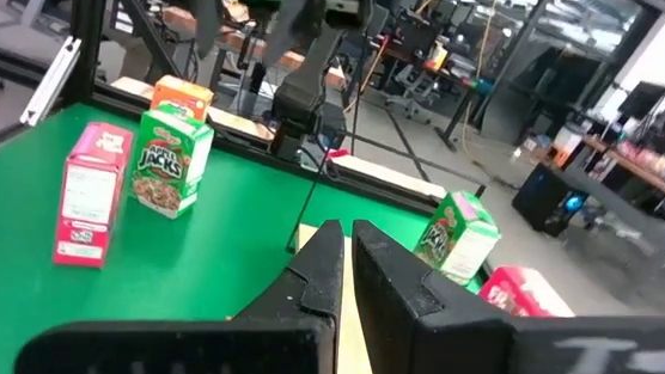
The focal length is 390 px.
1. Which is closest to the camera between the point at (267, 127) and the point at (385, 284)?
The point at (385, 284).
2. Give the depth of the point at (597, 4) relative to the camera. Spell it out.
Four hundred forty-four centimetres.
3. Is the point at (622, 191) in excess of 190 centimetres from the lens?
Yes.
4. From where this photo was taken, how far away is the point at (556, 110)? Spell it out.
Four hundred eighty-six centimetres.
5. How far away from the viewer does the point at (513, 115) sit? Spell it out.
Four hundred ninety-three centimetres.
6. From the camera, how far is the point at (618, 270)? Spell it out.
Three hundred eighteen centimetres.
